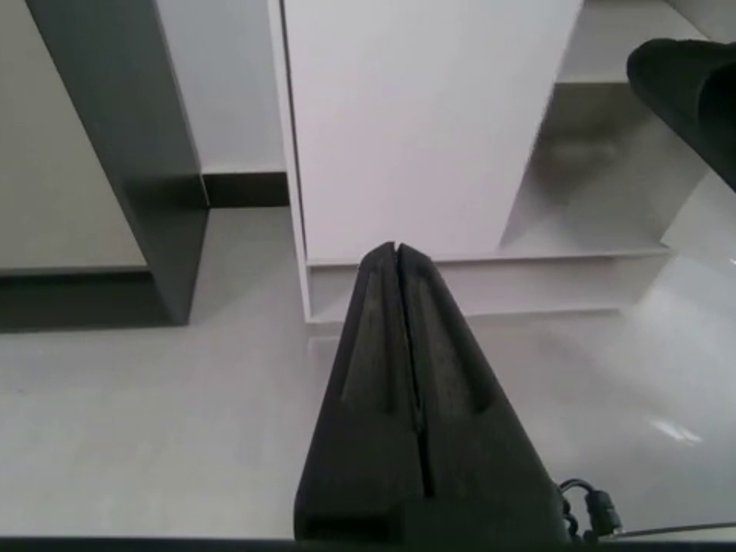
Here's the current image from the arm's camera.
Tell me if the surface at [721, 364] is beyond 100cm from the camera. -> Nope
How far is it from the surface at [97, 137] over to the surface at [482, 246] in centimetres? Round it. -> 45
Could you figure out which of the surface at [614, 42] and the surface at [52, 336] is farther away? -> surface at [52, 336]
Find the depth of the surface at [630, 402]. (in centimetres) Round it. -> 67
